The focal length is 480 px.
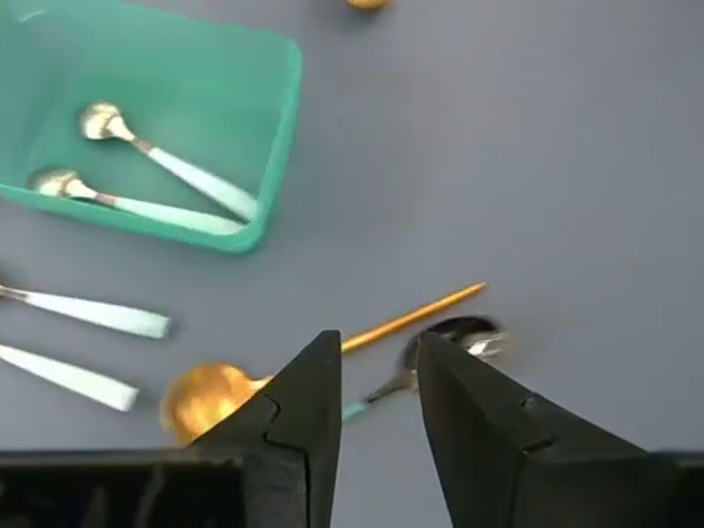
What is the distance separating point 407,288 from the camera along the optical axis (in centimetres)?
31.0

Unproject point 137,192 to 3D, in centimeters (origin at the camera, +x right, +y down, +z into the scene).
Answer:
(-14.4, -4.7, 31.2)

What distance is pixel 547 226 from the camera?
32.7cm

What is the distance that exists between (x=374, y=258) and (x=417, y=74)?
0.14 meters

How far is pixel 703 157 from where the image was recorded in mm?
347

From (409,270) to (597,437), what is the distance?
25.1cm

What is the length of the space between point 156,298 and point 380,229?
151mm

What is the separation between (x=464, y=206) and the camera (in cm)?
32.6

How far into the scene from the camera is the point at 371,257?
31.3 centimetres

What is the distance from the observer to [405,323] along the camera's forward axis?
30.3cm

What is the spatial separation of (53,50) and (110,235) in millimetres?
125

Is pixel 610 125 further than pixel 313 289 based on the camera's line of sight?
Yes

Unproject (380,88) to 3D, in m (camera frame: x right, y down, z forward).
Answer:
(0.020, -0.126, 0.343)

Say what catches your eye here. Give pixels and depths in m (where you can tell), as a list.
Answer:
- gold spoon (209,396): 0.267 m
- teal handle (458,341)

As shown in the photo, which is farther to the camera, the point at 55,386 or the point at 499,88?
the point at 499,88

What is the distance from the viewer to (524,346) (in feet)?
1.00

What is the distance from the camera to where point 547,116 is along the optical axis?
0.35 metres

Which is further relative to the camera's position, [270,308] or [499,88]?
[499,88]
